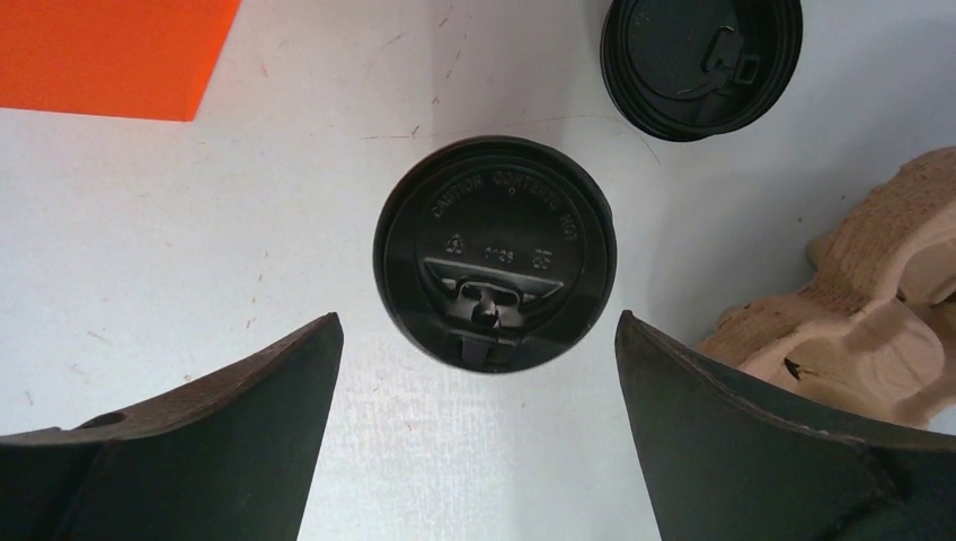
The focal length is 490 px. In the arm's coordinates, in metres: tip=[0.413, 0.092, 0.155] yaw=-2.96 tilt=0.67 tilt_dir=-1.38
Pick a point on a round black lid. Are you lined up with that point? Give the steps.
Round black lid: pixel (496, 250)
Where the gripper would land if lowered vertically: (478, 301)
Offset right in the picture ≈ 0.006 m
Offset up in the picture ≈ 0.018 m
Picture right, in the arm's axes = (cos(yaw), sin(yaw)) = (cos(-2.96), sin(-2.96)) = (-0.984, -0.181)
Picture up, in the arm's axes = (-sin(yaw), cos(yaw)) = (0.181, -0.984)
Move = offset right × picture right + offset up × picture up = 0.006 × (-0.984, -0.181) + 0.018 × (0.181, -0.984) = (-0.003, -0.019) m
New position = tip + move = (0.413, 0.092) + (-0.003, -0.019) = (0.410, 0.073) m
Length of the move = √((-0.003)² + (-0.019)²) = 0.019 m
Lined up (within 0.02 m)? 0.019 < 0.02, so yes
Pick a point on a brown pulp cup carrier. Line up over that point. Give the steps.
Brown pulp cup carrier: pixel (848, 343)
Where the gripper would land if lowered vertically: (478, 301)
Offset right in the picture ≈ 0.173 m
Offset up in the picture ≈ -0.033 m
Picture right, in the arm's axes = (cos(yaw), sin(yaw)) = (cos(-2.96), sin(-2.96)) = (-0.984, -0.181)
Picture up, in the arm's axes = (-sin(yaw), cos(yaw)) = (0.181, -0.984)
Move = offset right × picture right + offset up × picture up = 0.173 × (-0.984, -0.181) + (-0.033) × (0.181, -0.984) = (-0.176, 0.001) m
New position = tip + move = (0.413, 0.092) + (-0.176, 0.001) = (0.237, 0.093) m
Length of the move = √((-0.176)² + 0.001²) = 0.176 m
Already lined up (within 0.02 m)? 0.176 ≥ 0.02, so no
